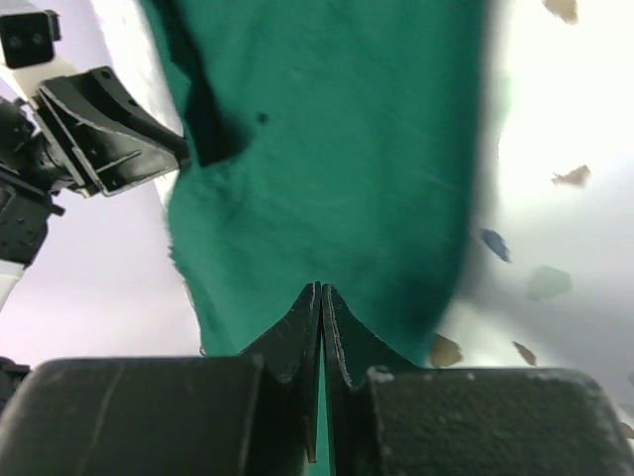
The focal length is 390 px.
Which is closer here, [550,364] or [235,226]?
[550,364]

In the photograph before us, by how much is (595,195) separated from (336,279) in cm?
11.7

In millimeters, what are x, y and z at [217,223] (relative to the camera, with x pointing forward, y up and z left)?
(216, 11, 60)

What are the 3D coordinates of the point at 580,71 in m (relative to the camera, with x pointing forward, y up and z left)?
(0.080, 0.036, -0.053)

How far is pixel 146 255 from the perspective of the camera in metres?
0.825

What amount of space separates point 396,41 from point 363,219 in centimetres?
7.1

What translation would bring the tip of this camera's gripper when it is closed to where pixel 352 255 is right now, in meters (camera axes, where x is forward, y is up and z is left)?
(0.027, 0.013, -0.014)

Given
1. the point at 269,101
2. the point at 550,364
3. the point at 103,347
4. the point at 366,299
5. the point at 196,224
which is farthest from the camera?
the point at 103,347

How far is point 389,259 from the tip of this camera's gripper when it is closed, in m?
0.030

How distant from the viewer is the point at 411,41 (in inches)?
4.36

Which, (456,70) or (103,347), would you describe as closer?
(456,70)

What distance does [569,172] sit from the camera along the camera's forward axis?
89mm

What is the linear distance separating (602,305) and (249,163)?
0.179 m

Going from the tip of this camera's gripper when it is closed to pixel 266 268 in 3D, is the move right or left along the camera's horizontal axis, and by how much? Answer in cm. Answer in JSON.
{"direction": "left", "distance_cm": 2.9}

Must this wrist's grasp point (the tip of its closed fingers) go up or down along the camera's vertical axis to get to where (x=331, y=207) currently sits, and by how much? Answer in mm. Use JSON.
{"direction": "up", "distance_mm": 35}

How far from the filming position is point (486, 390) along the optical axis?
3.2 cm

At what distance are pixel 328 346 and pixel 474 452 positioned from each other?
6.1 centimetres

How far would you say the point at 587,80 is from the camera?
7.9 cm

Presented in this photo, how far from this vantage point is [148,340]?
92.0cm

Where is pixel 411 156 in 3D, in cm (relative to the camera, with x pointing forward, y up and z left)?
(12.8, 2.9, -2.8)

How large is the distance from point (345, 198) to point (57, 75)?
30.4cm

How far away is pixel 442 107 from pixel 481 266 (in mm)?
50

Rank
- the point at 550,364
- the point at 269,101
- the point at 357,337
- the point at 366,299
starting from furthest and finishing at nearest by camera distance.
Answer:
1. the point at 269,101
2. the point at 366,299
3. the point at 550,364
4. the point at 357,337

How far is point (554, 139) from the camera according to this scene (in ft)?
0.293

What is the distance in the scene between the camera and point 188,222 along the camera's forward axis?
9.19 inches

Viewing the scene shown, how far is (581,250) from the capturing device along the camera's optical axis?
3.68 inches

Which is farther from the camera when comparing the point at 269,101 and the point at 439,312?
the point at 269,101
